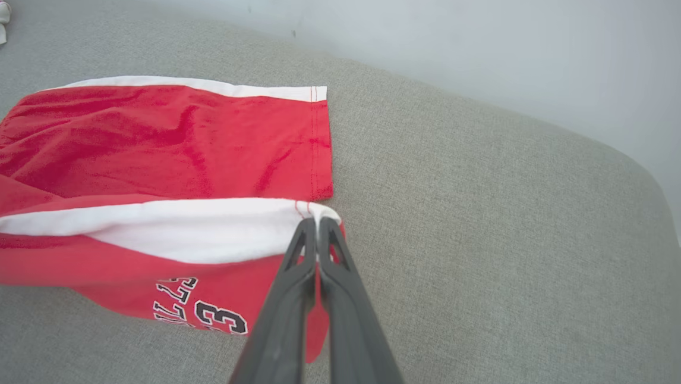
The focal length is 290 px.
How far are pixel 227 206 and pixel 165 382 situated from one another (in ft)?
0.505

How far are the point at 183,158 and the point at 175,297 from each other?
14.0 centimetres

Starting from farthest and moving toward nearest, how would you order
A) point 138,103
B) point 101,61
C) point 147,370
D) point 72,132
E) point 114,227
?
1. point 101,61
2. point 138,103
3. point 72,132
4. point 147,370
5. point 114,227

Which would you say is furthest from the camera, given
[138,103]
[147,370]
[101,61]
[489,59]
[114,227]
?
[489,59]

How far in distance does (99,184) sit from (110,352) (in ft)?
0.424

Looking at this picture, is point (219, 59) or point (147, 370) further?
point (219, 59)

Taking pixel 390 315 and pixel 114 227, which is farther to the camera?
pixel 390 315

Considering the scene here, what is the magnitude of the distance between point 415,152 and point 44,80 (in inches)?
15.86

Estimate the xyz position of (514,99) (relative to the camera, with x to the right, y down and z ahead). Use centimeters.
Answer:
(28.3, -15.0, 48.0)

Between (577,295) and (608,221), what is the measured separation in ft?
0.327

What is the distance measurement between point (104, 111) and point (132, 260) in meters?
0.176

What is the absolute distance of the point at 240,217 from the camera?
4.86 inches

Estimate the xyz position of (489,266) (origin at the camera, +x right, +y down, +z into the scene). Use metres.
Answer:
(0.124, 0.062, 0.245)

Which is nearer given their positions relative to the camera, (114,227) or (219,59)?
(114,227)

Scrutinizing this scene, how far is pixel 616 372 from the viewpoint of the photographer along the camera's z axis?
0.729ft

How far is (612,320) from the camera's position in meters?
0.241

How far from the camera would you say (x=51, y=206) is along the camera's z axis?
0.146 m

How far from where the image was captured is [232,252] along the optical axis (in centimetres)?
13.0

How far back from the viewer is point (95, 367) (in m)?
0.187

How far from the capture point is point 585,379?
0.709 ft

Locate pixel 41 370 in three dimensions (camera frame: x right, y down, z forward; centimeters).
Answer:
(-21.2, 12.6, 18.5)

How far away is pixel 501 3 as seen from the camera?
0.381 m

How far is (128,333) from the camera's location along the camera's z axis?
7.71 inches
